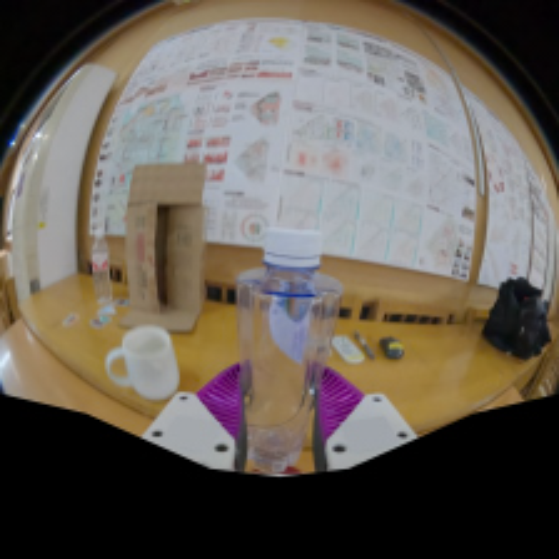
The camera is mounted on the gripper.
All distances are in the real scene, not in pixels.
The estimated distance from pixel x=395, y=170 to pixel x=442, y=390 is 0.666 metres.
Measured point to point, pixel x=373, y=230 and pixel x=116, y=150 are 1.065 metres apart.
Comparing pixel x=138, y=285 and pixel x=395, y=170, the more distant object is pixel x=395, y=170.
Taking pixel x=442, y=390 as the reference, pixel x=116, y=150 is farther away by 0.246 metres.
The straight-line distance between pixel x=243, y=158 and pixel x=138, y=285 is 0.487 metres.
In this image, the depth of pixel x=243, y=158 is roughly 0.600 metres.
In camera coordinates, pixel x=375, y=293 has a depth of 0.709 metres.
